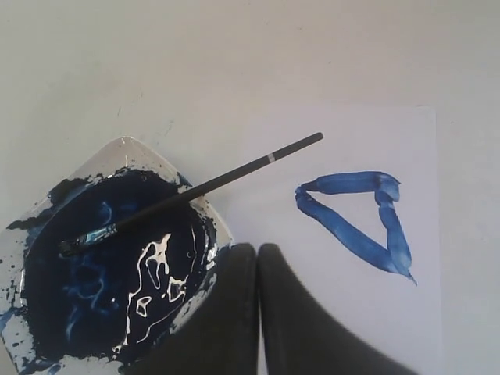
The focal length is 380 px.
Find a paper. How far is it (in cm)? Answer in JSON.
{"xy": [373, 277], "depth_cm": 35.5}
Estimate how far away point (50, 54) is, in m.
0.627
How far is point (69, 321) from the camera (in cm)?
39.5
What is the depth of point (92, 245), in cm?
43.0
